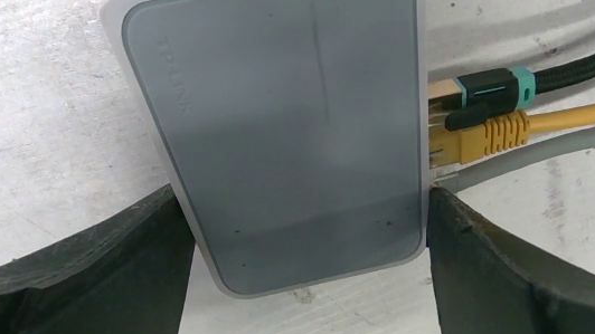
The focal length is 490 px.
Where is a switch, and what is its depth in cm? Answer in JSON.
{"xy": [279, 113], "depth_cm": 11.8}
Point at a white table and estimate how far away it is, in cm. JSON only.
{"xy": [22, 0], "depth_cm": 14.1}
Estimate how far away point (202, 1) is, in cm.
10.0
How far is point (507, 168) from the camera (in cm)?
18.5
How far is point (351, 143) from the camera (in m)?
0.126
